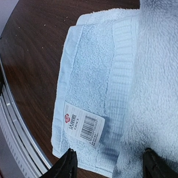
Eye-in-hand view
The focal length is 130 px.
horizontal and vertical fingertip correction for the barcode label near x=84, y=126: left by 1 inch, then up by 0 inches
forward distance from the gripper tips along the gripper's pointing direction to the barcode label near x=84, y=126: 1 inch
